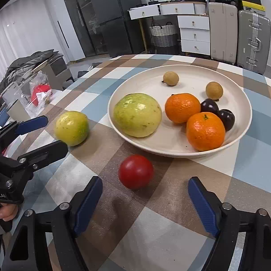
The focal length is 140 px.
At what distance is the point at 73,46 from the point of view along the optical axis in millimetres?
2579

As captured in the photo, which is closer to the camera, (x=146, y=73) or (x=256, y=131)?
(x=256, y=131)

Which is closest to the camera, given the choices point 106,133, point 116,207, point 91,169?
point 116,207

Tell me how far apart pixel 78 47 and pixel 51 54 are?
158.1 centimetres

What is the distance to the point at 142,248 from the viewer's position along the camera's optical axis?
97 millimetres

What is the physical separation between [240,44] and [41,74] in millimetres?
1837

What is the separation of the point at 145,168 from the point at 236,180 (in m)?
0.104

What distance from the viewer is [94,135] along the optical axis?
0.210m

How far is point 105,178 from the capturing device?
0.156 m

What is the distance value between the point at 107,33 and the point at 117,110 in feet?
7.861

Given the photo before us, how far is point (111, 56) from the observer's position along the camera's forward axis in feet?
7.114

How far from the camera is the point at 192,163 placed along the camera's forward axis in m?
0.144

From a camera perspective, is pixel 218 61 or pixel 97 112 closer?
pixel 97 112

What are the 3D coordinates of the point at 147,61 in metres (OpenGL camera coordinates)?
(0.031, 0.223, -0.372)

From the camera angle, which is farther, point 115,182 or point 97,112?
point 97,112

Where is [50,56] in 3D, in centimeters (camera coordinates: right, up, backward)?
(-113.8, 106.5, -133.1)

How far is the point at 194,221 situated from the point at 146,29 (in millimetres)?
2319

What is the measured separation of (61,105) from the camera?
31.7cm

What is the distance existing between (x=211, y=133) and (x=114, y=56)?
252.0 cm

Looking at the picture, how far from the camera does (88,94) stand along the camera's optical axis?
31.0 cm

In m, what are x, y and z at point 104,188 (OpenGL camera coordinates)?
(-0.036, -0.061, -0.148)

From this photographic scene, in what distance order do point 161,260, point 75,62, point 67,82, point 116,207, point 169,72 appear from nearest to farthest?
point 161,260, point 116,207, point 169,72, point 67,82, point 75,62

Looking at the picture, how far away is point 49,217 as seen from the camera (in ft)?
0.203
